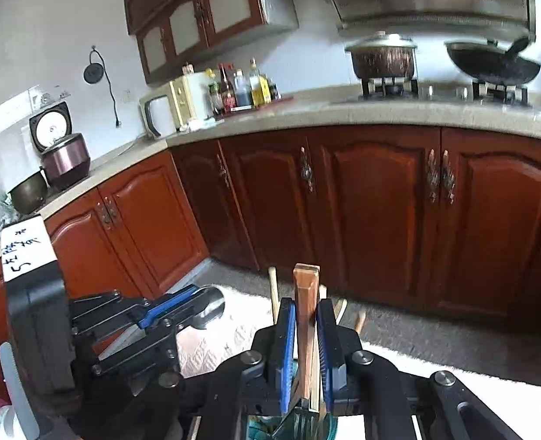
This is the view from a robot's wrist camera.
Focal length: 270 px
range to point <330, 203>:
888 millimeters
range to point <439, 94>:
676 millimeters
range to point <384, 38>:
655 millimeters
